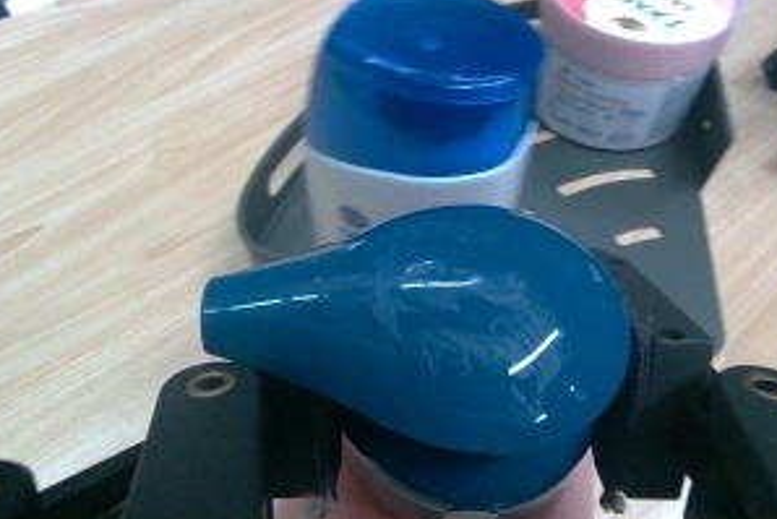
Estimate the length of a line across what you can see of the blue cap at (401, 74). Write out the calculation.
True size ≈ 4.2 cm
Edge pixels: (321, 55), (531, 107)
Apparent size = √((531 − 321)² + (107 − 55)²) = 216 px
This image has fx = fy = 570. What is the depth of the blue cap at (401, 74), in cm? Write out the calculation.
Depth = focal length × true size / apparent size = 570 × 4.2 / 216 = 11.1 cm
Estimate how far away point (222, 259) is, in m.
0.28
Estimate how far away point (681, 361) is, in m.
0.08
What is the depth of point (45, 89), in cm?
34.9
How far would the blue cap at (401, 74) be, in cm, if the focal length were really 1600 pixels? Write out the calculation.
Depth = focal length × true size / apparent size = 1600 × 4.2 / 216 = 31.1 cm
